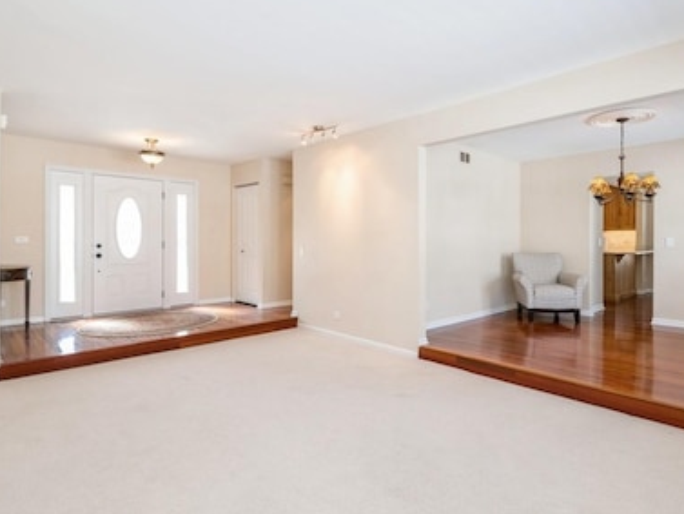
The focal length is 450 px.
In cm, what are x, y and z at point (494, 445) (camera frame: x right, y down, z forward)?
(99, 120, 283)

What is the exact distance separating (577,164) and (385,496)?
621cm

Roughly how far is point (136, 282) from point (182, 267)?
0.73 metres

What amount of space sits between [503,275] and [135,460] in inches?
230

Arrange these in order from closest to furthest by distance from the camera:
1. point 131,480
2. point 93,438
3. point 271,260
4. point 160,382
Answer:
point 131,480
point 93,438
point 160,382
point 271,260

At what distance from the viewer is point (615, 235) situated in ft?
27.4

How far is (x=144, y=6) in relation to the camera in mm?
2753

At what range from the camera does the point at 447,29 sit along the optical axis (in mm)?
2908

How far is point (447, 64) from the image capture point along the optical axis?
3470 millimetres

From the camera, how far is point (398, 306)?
5.17m

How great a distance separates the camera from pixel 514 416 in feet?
10.7

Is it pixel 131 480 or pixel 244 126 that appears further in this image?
pixel 244 126

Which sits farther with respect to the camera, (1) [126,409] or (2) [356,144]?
(2) [356,144]

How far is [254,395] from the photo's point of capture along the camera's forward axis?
3924mm

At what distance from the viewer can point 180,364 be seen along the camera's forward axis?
4.89 meters

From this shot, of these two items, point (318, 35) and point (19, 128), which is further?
point (19, 128)

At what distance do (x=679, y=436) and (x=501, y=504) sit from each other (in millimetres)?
1565

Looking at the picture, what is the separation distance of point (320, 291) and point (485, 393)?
2968 millimetres

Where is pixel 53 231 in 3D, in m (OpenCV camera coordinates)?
(-3.92, -0.37, 6.71)

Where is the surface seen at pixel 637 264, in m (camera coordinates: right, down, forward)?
(6.42, 0.15, 9.13)

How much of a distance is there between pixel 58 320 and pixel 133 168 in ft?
7.96

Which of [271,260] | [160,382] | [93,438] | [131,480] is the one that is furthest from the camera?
[271,260]

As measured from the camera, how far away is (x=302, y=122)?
528cm
